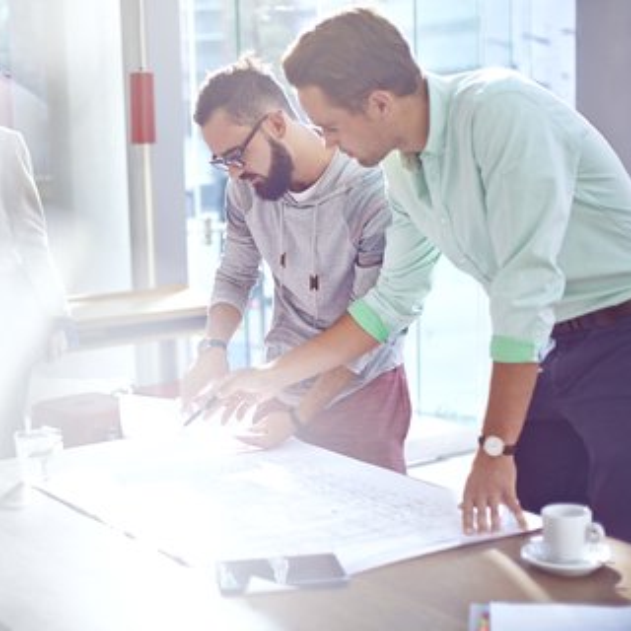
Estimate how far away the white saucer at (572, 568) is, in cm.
125.9
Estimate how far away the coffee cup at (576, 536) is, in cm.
126.0
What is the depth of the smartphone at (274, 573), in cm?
127.8
